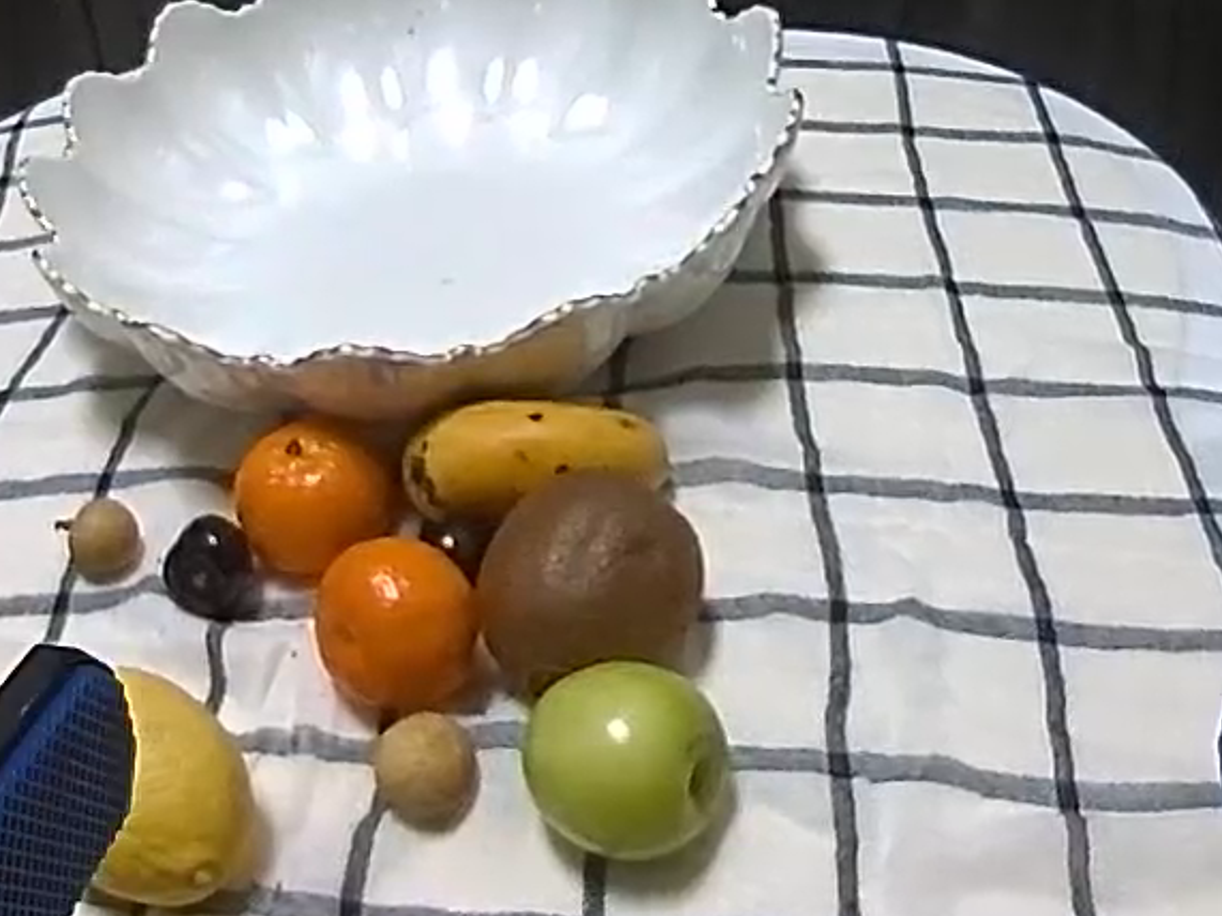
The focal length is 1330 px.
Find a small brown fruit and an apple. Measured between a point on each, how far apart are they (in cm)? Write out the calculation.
Small brown fruit: pixel (426, 769), depth: about 30.7 cm
Apple: pixel (630, 758), depth: about 28.7 cm
Gap across the image: about 5.2 cm
Depth gap = 30.7 - 28.7 = 2.0 cm
Straight-line distance = sqrt(gap across the image^2 + depth gap^2) = sqrt(5.2^2 + 2.0^2) = 5.6 cm
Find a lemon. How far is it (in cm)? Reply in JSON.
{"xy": [176, 818], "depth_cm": 26.8}
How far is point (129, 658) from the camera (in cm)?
35.5
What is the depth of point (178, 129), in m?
0.529
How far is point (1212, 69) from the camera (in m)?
1.040
